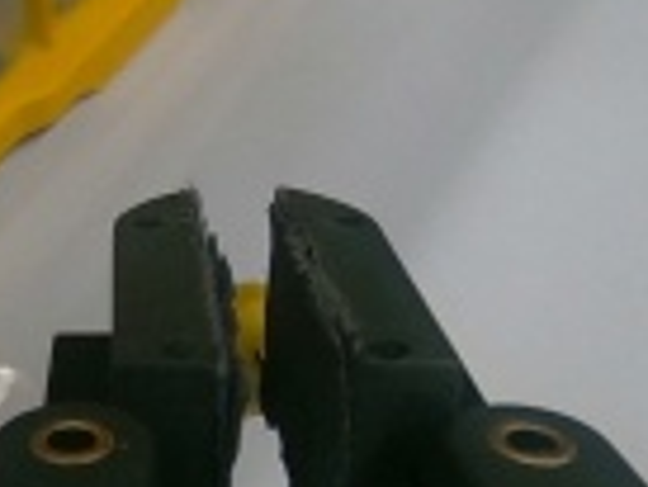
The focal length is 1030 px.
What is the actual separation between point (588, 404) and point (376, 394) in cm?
22.6

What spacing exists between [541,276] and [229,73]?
0.118 m

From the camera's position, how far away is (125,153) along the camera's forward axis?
1.039ft

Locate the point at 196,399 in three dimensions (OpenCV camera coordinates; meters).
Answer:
(-0.010, 0.012, 0.078)

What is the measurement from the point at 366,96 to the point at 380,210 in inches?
1.83

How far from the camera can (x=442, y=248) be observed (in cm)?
31.6

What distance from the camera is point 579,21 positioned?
0.380 m

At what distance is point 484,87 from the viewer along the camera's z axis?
0.356 metres

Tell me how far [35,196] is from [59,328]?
1.84 inches

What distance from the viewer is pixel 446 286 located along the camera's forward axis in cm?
30.8

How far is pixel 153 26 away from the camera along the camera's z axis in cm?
34.0

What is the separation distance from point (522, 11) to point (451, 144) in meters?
0.071

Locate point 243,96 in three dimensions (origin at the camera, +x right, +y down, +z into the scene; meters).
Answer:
(-0.027, -0.048, 0.337)

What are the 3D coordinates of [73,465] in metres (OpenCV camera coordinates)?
(-0.017, 0.015, 0.068)

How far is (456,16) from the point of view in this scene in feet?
1.223

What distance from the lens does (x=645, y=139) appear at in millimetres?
352

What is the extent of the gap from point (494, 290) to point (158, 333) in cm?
23.7

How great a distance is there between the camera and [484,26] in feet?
1.223
